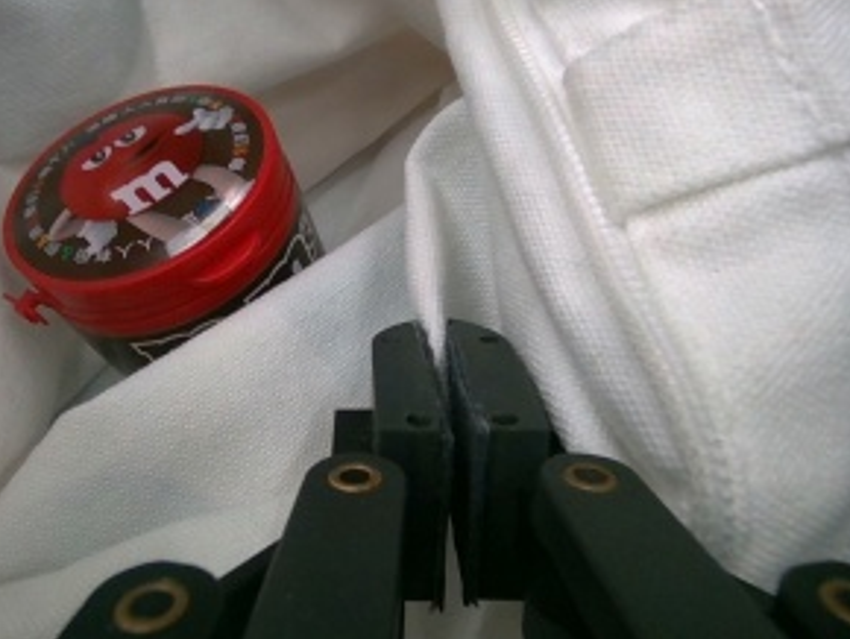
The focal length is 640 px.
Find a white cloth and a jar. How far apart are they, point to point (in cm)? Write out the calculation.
White cloth: pixel (640, 224), depth ≈ 8.5 cm
Jar: pixel (159, 227), depth ≈ 12.7 cm
Gap across the image ≈ 7.9 cm
Depth gap = 12.7 − 8.5 = 4.2 cm
Straight-line distance = √(gap across the image² + depth gap²) = √(7.9² + 4.2²) = 8.9 cm
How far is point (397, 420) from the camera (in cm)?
8.0
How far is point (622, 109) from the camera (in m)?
0.087
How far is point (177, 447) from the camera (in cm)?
10.2
